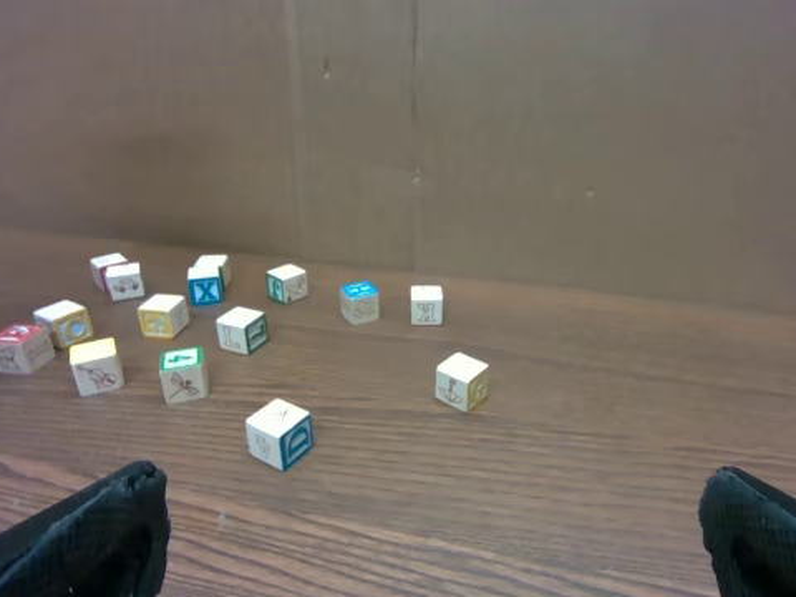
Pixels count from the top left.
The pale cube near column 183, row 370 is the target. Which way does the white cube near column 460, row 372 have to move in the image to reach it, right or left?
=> left
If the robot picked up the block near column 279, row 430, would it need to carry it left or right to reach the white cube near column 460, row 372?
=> right
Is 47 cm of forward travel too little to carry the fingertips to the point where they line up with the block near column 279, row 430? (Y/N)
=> N
